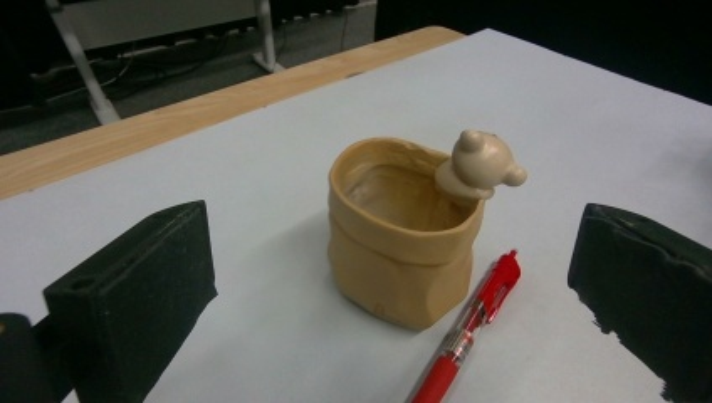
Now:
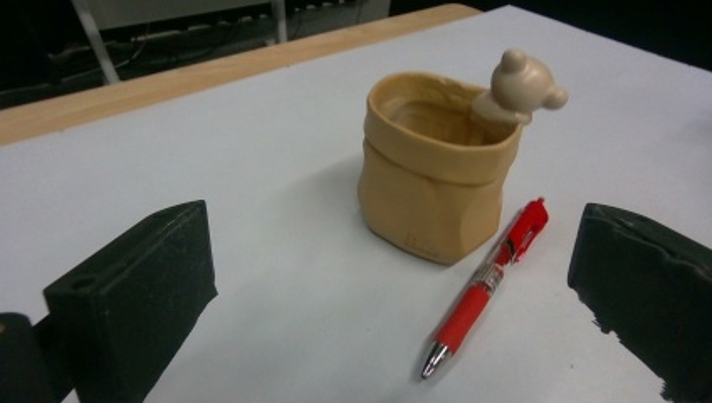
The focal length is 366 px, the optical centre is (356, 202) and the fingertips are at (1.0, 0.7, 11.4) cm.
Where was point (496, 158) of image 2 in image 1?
[456, 240]
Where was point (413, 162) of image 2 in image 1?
[375, 243]
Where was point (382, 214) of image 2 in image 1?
[349, 283]
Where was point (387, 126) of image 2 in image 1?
[347, 208]
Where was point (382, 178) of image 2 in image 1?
[346, 252]
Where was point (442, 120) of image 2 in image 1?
[410, 180]
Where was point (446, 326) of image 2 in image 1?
[417, 398]
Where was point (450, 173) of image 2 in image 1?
[412, 256]
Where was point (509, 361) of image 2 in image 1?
out of view
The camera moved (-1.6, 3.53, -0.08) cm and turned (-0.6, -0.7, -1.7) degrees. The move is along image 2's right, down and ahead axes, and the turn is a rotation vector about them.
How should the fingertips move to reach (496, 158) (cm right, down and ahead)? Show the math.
Same point in image 1: (456, 240)
Lens distortion: small
With the camera's turn undone = (456, 240) rotated by (0.6, 0.7, 1.7) degrees = (460, 239)
Parallax in y = 239 − 158 = 81 px
Pixels from centre = 239 − 202 = 37 px
Depth = (focal length × move down − pixels from centre × move ahead) ÷ parallax = (366 × 3.53 − 37 × (-0.08)) ÷ 81 = (1291.98 − (-2.96)) ÷ 81 = 1294.94 ÷ 81 = 16.0 cm
Right of the camera = (x − centre x) × depth ÷ focal length = (496 − 356) × 16.0 ÷ 366 = 6.1 cm
Down from the camera = (y − centre y) × depth ÷ focal length = (158 − 202) × 16.0 ÷ 366 = -1.9 cm
Offset = (right, down, depth) − fingertips = (6.1, -1.9, 16.0) − (1.0, 0.7, 11.4) = (5.1, -2.6, 4.6) cm
Would the fingertips close on that exact spot? no
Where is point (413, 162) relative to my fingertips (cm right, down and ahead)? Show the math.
Same point in image 1: (375, 243)
Lens distortion: small
With the camera's turn undone = (375, 243) rotated by (0.6, 0.7, 1.7) degrees = (378, 240)
Parallax in y = 240 − 162 = 78 px
Pixels from centre = 240 − 202 = 38 px
Depth = (focal length × move down − pixels from centre × move ahead) ÷ parallax = (366 × 3.53 − 38 × (-0.08)) ÷ 78 = (1291.98 − (-3.04)) ÷ 78 = 1295.02 ÷ 78 = 16.6 cm
Right of the camera = (x − centre x) × depth ÷ focal length = (413 − 356) × 16.6 ÷ 366 = 2.6 cm
Down from the camera = (y − centre y) × depth ÷ focal length = (162 − 202) × 16.6 ÷ 366 = -1.8 cm
Offset = (right, down, depth) − fingertips = (2.6, -1.8, 16.6) − (1.0, 0.7, 11.4) = (1.6, -2.5, 5.2) cm
Would the fingertips close on that exact spot? no
